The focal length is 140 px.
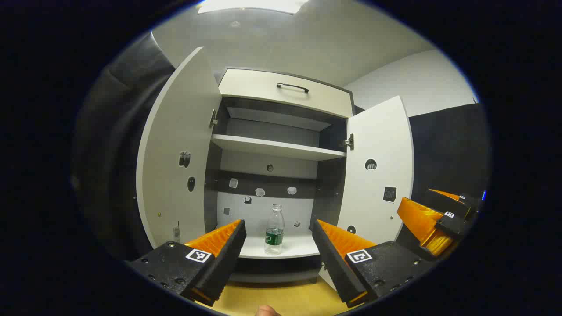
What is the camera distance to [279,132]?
683mm

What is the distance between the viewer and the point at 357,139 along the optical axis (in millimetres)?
416

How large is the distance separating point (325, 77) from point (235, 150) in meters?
2.024

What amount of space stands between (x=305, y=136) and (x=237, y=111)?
357 mm

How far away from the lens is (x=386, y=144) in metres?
0.297

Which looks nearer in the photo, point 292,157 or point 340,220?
point 340,220

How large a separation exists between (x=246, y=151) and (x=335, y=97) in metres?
0.461

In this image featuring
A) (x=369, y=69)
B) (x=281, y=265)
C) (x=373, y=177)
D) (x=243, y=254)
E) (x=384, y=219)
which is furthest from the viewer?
(x=369, y=69)

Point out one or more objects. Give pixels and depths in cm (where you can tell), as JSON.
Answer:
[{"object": "dark handle", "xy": [292, 87], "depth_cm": 42.2}, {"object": "back panel", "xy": [263, 210], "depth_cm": 63.7}, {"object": "white-and-grey cabinet", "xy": [281, 145], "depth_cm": 44.1}, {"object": "flat ceiling light panel", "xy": [250, 5]}]

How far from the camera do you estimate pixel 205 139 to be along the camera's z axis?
34.1 cm

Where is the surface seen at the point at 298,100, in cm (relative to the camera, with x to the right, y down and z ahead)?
(5.9, -22.3, 42.2)

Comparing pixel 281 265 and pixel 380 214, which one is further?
pixel 281 265

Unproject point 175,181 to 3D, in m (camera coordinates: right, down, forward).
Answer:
(-0.189, 0.044, 0.199)

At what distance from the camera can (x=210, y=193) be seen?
47.9 cm

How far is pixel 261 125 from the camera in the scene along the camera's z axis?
67.5 centimetres

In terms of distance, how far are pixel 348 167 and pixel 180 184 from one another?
19.13 inches

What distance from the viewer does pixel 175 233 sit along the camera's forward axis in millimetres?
171

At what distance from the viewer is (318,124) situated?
0.598 m
